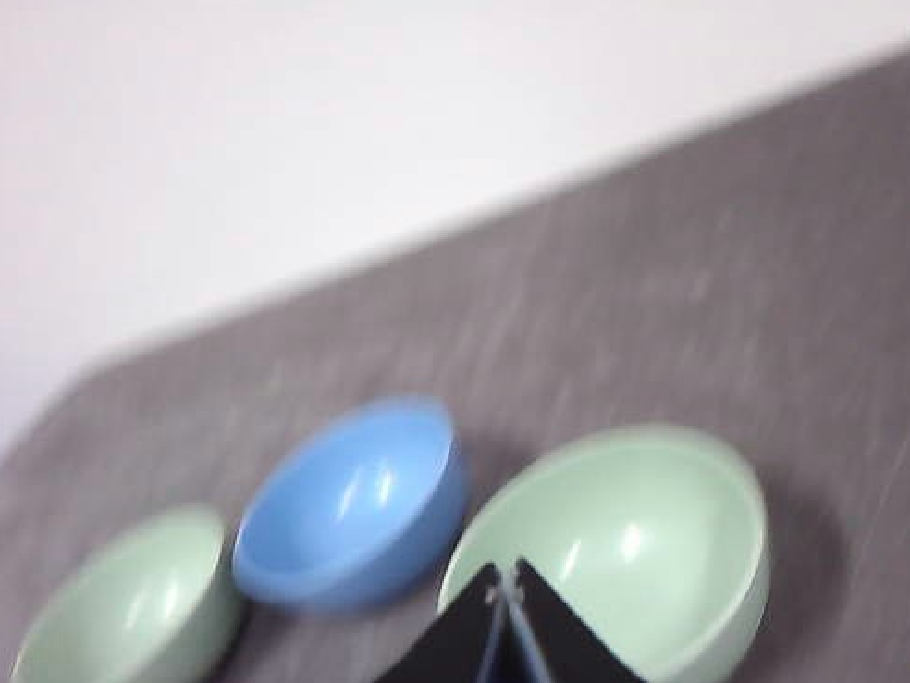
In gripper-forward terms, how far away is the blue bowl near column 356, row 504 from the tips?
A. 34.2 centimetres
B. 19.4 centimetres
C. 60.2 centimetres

A. 34.2 centimetres

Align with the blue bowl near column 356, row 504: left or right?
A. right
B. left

B. left

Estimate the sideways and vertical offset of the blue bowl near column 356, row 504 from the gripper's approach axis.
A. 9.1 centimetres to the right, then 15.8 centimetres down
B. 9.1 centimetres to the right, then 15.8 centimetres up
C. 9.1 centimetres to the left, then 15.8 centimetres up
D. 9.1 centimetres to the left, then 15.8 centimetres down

D. 9.1 centimetres to the left, then 15.8 centimetres down

